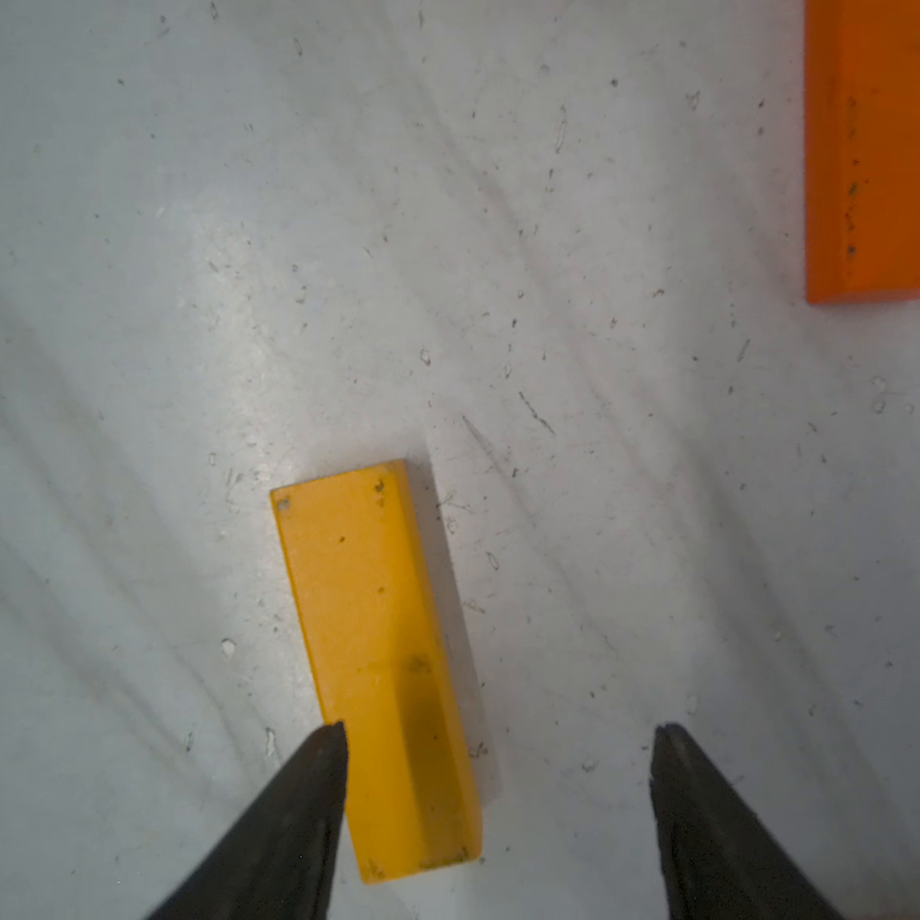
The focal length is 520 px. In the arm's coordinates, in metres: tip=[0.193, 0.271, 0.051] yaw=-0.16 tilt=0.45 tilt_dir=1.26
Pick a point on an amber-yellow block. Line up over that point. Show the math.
Amber-yellow block: at (376, 662)
Where the gripper would land: (489, 666)
Gap right in the picture ≈ -0.026 m
Gap up in the picture ≈ 0.007 m
Picture right, in the arm's axes = (cos(yaw), sin(yaw)) = (cos(-0.16), sin(-0.16)) = (0.987, -0.159)
Picture up, in the arm's axes = (-sin(yaw), cos(yaw)) = (0.159, 0.987)
Move = gap right · picture right + gap up · picture up = -0.026 · (0.987, -0.159) + 0.007 · (0.159, 0.987) = (-0.025, 0.011) m
Goal = tip + move = (0.193, 0.271) + (-0.025, 0.011) = (0.168, 0.282) m
Distance to move = √((-0.025)² + 0.011²) = 0.027 m
Lined up to begin with (within 0.02 m)? 0.027 ≥ 0.02, so no
